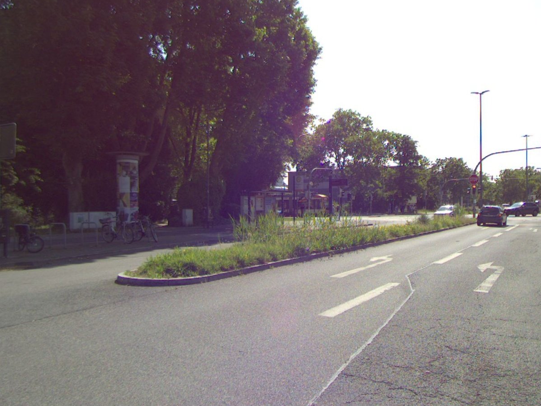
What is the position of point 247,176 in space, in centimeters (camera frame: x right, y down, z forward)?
(-194, -228, 4040)

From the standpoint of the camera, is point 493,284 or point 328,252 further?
point 328,252

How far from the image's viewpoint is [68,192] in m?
25.7

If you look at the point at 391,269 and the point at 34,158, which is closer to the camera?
the point at 391,269

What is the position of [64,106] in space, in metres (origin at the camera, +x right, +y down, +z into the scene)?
(-9.56, -4.33, 21.95)

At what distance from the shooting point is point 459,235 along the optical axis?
765 inches

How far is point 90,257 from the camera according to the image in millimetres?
13292

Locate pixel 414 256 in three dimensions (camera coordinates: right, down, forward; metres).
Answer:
(3.95, 1.40, 11.85)

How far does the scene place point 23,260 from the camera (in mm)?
12445

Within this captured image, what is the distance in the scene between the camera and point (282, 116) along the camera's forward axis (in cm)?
3553

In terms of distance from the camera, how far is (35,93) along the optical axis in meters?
21.4

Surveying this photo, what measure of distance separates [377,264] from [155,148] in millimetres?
24643

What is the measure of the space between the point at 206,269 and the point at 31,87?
1720cm

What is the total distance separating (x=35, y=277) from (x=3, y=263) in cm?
363

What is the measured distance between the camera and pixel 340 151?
257 feet

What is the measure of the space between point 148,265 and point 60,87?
55.9 ft

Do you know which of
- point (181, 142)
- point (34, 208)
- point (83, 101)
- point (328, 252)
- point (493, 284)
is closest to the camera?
point (493, 284)

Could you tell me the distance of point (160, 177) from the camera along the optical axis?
3527 centimetres

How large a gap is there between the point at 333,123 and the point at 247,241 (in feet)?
232

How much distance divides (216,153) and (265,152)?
4427mm

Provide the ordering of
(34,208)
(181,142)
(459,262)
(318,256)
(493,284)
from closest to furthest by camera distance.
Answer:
(493,284) → (459,262) → (318,256) → (34,208) → (181,142)

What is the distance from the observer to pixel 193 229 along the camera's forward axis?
24478 millimetres

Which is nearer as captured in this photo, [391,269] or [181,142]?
[391,269]
